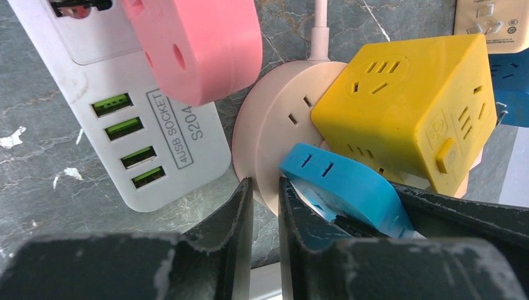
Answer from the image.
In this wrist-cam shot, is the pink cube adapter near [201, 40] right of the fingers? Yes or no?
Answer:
No
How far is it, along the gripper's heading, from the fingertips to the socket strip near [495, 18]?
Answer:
0.147 metres
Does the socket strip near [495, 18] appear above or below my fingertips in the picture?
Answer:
Above
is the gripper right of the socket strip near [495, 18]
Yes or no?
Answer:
No
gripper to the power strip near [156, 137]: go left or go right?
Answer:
Left
